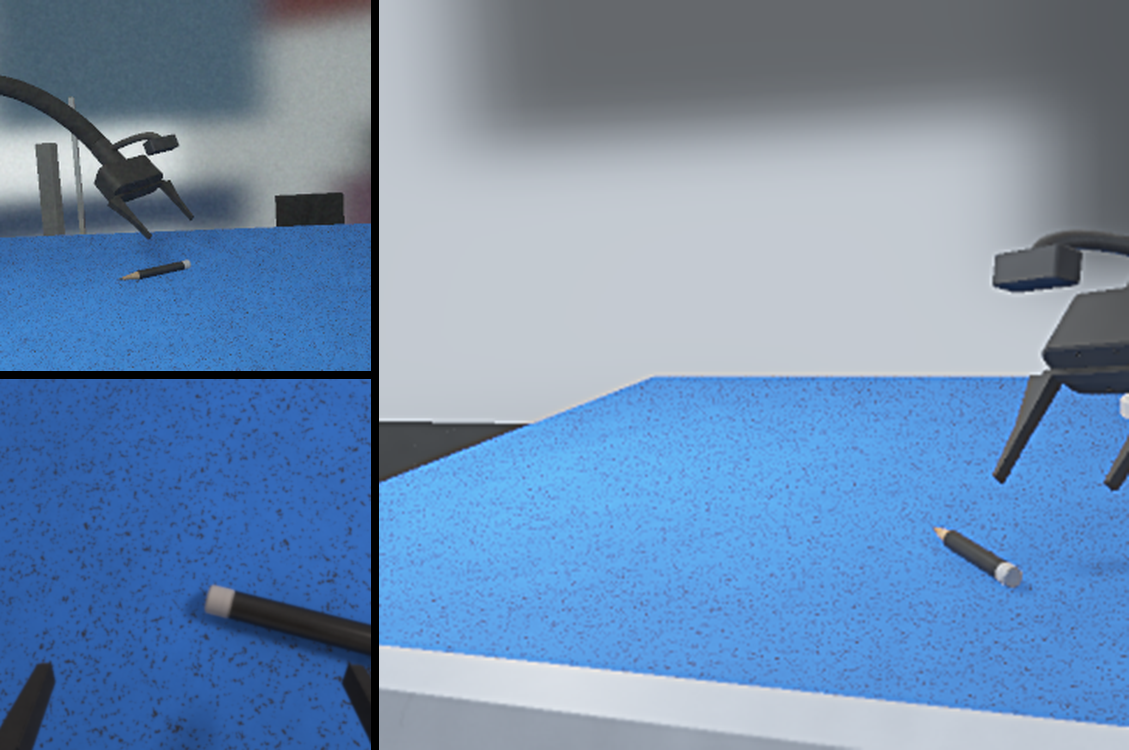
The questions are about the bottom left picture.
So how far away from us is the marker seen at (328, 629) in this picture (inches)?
6.9 in.

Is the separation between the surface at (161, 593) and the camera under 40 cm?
Yep.

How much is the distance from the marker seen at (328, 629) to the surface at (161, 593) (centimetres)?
8.6 cm.

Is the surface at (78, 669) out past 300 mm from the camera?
Nope.

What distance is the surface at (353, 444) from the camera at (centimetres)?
21.4 cm.

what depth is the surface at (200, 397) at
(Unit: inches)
9.2 in.

